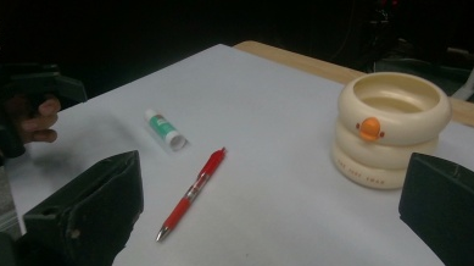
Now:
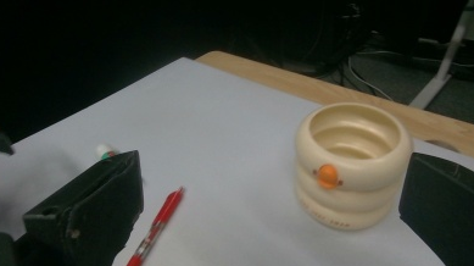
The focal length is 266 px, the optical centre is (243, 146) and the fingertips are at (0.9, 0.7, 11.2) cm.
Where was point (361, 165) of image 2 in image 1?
[402, 120]
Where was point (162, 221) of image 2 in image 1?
[207, 173]
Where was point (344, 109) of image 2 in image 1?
[385, 79]
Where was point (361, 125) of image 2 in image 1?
[400, 95]
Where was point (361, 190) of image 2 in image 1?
[400, 145]
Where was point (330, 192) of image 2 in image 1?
[370, 147]
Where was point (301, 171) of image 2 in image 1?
[341, 130]
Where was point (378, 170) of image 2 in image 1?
[418, 126]
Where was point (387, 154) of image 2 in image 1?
[427, 110]
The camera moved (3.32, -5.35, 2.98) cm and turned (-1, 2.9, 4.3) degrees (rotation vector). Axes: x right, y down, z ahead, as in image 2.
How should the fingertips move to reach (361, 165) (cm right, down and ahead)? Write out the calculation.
In image 1: (402, 120)
Lens distortion: small
Corrected for the turn = (402, 120) rotated by (1, -2.9, -4.3) degrees = (382, 105)
Parallax in y = 105 - 165 = -60 px
Pixels from centre = 105 - 146 = -41 px
Depth = (focal length × move down - pixels from centre × move ahead) / parallax = (266 × (-5.35) - (-41) × 2.98) / (-60) = (-1423.1 - (-122.18)) / (-60) = -1300.92 / (-60) = 21.7 cm
Right of the camera = (x - centre x) × depth / focal length = (361 - 243) × 21.7 / 266 = 9.6 cm
Down from the camera = (y - centre y) × depth / focal length = (165 - 146) × 21.7 / 266 = 1.6 cm
Offset = (right, down, depth) - fingertips = (9.6, 1.6, 21.7) - (0.9, 0.7, 11.2) = (8.7, 0.9, 10.5) cm
Between the fingers? no
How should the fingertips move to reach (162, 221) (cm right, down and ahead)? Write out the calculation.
In image 1: (207, 173)
Lens distortion: small
Corrected for the turn = (207, 173) rotated by (1, -2.9, -4.3) degrees = (195, 172)
Parallax in y = 172 - 221 = -49 px
Pixels from centre = 172 - 146 = 26 px
Depth = (focal length × move down - pixels from centre × move ahead) / parallax = (266 × (-5.35) - 26 × 2.98) / (-49) = (-1423.1 - 77.48) / (-49) = -1500.58 / (-49) = 30.6 cm
Right of the camera = (x - centre x) × depth / focal length = (162 - 243) × 30.6 / 266 = -9.3 cm
Down from the camera = (y - centre y) × depth / focal length = (221 - 146) × 30.6 / 266 = 8.6 cm
Offset = (right, down, depth) - fingertips = (-9.3, 8.6, 30.6) - (0.9, 0.7, 11.2) = (-10.2, 7.9, 19.4) cm
Between the fingers? no
